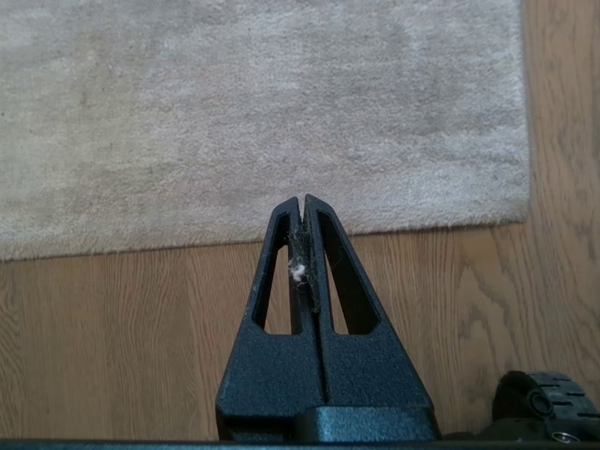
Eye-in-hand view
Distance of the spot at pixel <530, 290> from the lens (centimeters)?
59.6 cm

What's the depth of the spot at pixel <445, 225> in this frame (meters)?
0.566 m

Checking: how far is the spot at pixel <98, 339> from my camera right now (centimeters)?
56.6 cm

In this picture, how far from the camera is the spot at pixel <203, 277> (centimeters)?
57.2 cm

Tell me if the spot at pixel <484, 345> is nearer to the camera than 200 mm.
no

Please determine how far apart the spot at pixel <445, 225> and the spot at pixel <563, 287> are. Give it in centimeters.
19.8 cm

